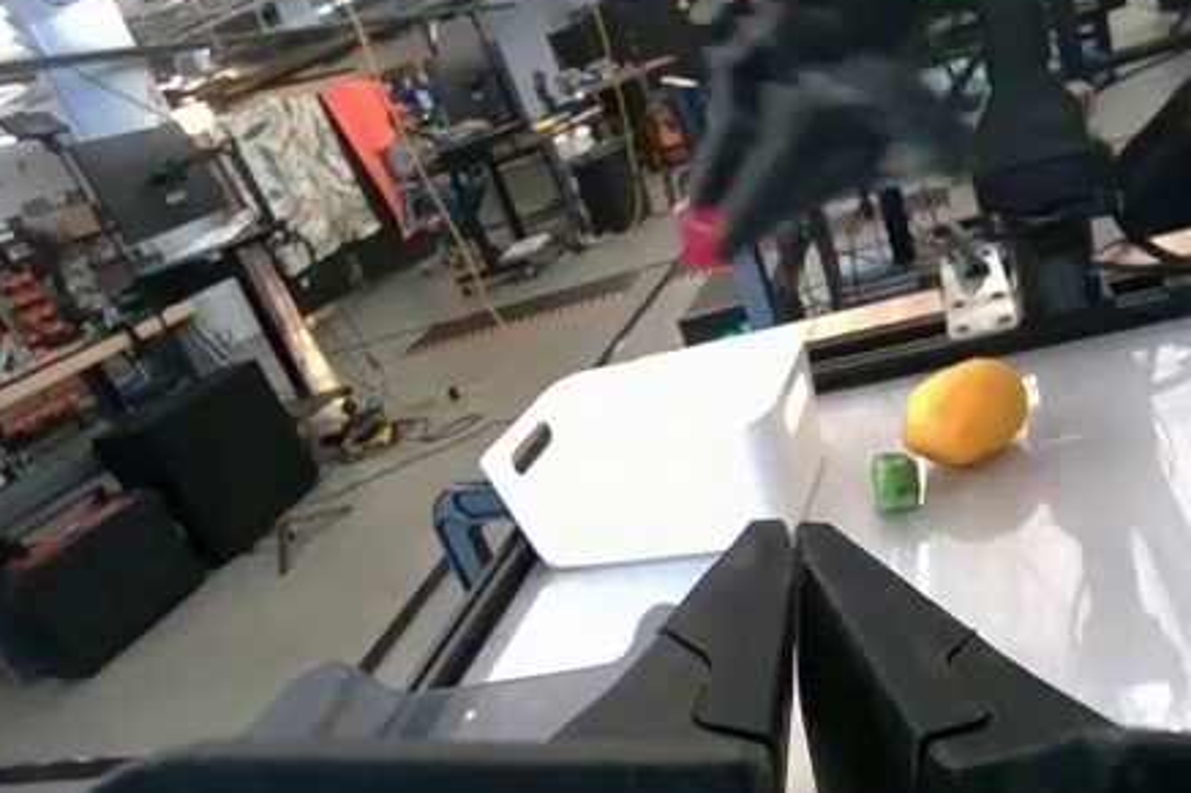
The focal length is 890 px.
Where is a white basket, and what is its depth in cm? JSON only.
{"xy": [701, 459], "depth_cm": 48.5}
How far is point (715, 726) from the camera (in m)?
0.059
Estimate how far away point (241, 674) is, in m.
2.406
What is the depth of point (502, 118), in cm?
495.0
